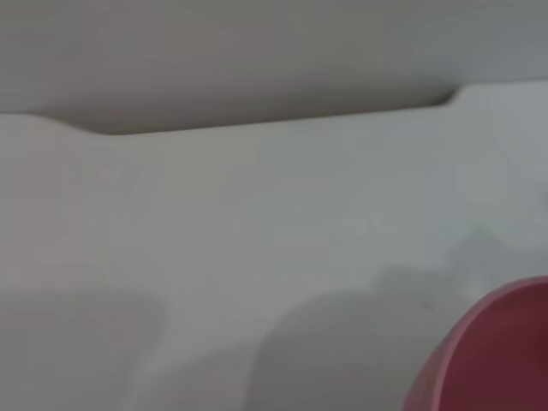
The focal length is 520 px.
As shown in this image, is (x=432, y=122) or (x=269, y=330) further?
(x=432, y=122)

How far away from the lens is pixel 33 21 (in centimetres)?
27.1

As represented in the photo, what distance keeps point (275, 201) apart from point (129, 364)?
0.144 metres

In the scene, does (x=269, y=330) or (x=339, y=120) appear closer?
(x=269, y=330)

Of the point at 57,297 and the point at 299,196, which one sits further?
the point at 299,196

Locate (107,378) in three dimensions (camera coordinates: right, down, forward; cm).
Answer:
(-7.8, 8.3, 25.5)

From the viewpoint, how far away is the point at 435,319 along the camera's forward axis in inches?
13.50

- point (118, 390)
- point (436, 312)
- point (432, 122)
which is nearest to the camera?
point (118, 390)

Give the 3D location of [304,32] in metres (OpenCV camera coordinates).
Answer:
(0.024, -0.116, 0.345)

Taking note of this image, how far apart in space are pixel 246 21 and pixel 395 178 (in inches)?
6.67

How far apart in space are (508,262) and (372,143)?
13.7 centimetres

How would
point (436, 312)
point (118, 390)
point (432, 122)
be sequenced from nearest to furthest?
point (118, 390) → point (436, 312) → point (432, 122)

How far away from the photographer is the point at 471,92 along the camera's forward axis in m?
0.500

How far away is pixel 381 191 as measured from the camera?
395 millimetres

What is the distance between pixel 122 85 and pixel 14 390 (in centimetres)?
18.9

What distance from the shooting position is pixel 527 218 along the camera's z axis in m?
0.431

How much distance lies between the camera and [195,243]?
315 mm

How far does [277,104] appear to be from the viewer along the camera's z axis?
411mm

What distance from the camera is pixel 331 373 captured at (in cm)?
29.6

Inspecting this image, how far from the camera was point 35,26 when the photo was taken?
0.898 feet

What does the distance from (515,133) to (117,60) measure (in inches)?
14.57

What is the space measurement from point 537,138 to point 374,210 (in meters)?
0.224

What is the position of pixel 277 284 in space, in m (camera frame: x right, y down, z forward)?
(0.006, 0.047, 0.318)
